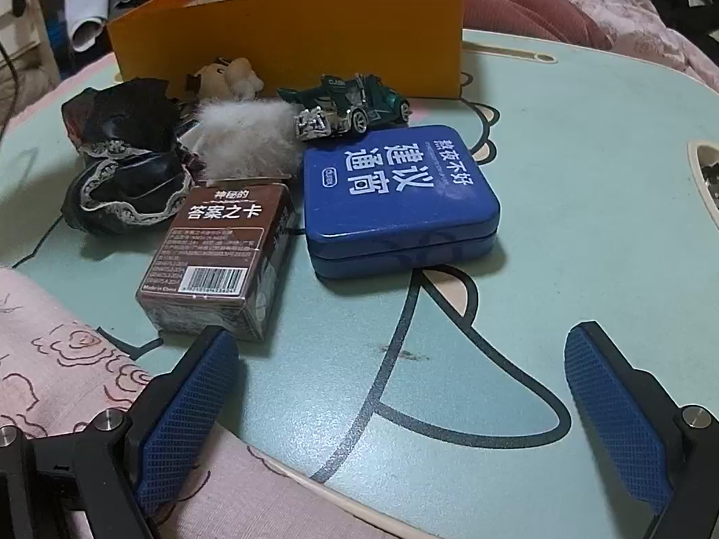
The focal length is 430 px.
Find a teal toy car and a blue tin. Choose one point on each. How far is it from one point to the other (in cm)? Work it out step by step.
Teal toy car: at (356, 105), depth ≈ 17.3 cm
Blue tin: at (402, 199), depth ≈ 14.0 cm
Offset in the image plane ≈ 4.4 cm
Depth offset = 17.3 - 14.0 = 3.3 cm
Total distance = √(offset in the image plane² + depth offset²) = √(4.4² + 3.3²) = 5.5 cm
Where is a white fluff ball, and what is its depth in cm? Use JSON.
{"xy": [245, 139], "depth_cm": 15.4}
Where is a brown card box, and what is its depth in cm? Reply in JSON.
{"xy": [215, 270], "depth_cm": 11.8}
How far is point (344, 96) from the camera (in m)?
0.174
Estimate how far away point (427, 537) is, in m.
0.077
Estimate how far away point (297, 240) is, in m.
0.155
